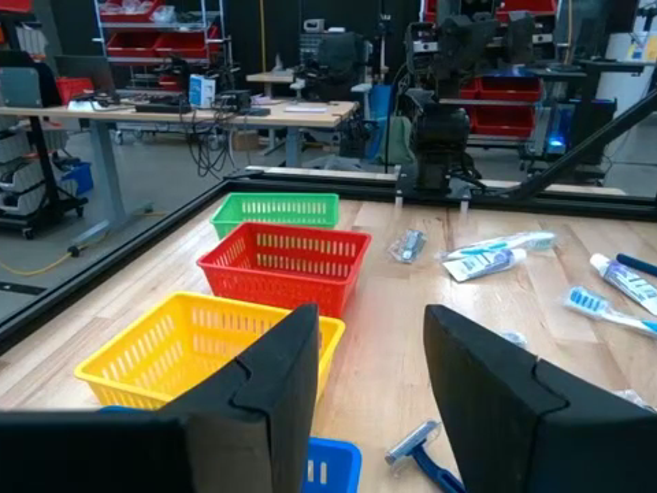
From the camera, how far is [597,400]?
59 mm

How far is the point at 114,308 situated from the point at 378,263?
300 millimetres

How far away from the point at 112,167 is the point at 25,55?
722mm

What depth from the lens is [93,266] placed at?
0.503 m

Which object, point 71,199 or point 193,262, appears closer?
point 193,262

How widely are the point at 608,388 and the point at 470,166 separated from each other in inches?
20.01

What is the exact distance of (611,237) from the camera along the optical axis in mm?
625

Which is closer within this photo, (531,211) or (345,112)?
(531,211)

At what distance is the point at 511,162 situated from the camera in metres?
4.293

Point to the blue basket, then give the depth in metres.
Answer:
(327, 463), 0.220 metres

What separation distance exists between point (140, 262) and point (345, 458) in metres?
0.422

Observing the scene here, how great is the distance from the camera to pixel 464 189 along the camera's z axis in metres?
0.749

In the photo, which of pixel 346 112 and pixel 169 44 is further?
pixel 169 44

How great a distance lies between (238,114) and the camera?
6.940 ft

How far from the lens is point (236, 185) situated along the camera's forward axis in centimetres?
81.0

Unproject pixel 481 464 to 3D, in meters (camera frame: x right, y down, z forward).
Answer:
(0.026, 0.037, 0.075)

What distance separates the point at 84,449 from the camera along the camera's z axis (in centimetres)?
3.5

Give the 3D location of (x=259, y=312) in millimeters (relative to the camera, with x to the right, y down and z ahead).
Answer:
(-55, 53, 352)
